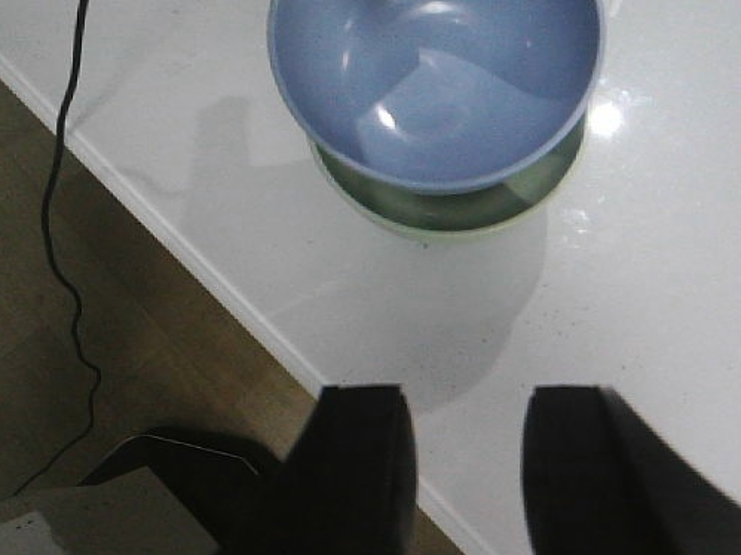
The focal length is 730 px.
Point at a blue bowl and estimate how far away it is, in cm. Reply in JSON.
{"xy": [437, 64], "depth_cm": 37.3}
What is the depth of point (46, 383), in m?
1.05
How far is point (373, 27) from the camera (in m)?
0.35
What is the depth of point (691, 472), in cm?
8.3
